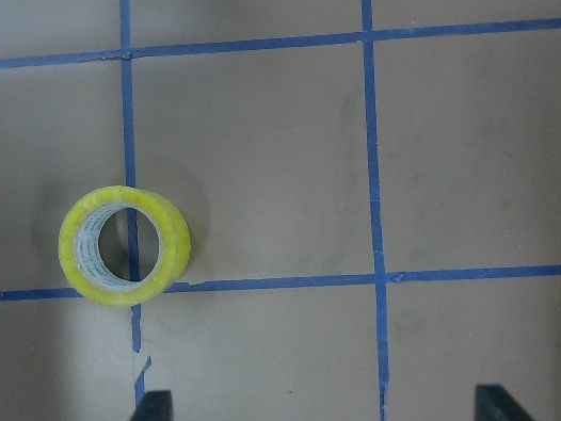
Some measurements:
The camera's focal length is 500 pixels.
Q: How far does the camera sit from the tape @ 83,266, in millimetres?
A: ~452 millimetres
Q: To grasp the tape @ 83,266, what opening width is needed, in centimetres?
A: ~11.6 centimetres
